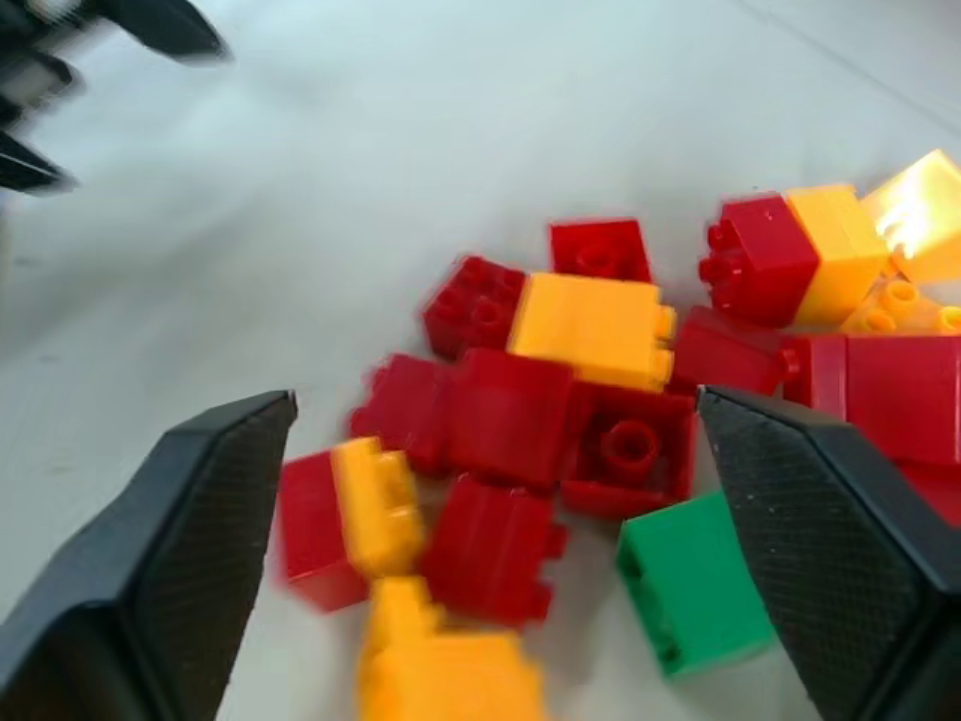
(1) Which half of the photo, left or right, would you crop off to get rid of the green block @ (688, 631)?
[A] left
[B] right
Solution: B
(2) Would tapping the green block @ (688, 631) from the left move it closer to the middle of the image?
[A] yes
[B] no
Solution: B
